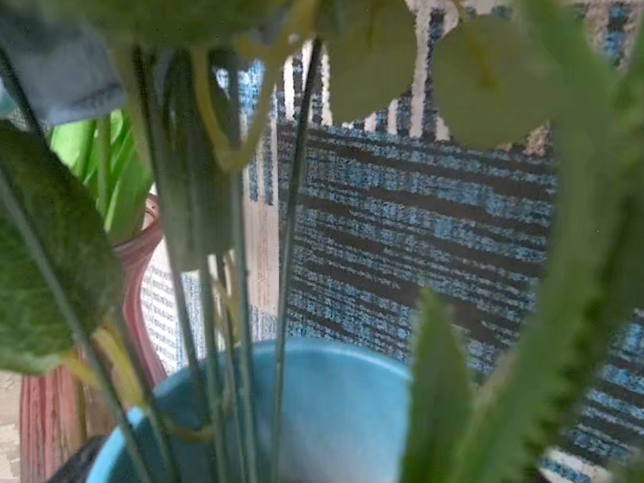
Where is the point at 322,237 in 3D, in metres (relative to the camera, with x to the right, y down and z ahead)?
(-0.001, -0.004, 0.311)

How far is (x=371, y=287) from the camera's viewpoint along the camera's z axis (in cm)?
30.0

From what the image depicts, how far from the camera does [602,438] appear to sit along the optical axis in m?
0.244

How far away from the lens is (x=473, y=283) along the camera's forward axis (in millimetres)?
260

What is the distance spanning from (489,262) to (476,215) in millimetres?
25

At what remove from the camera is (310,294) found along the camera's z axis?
33.3 centimetres

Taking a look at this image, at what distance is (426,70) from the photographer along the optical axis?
0.774ft

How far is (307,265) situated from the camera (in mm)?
326

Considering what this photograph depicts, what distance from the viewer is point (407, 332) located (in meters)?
0.295

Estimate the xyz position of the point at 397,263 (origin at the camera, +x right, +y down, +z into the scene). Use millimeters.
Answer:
(45, 12, 284)

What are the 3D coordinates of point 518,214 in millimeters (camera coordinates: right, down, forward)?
(97, -13, 234)

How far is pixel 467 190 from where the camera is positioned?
9.65 inches

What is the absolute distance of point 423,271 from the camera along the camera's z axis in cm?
27.5
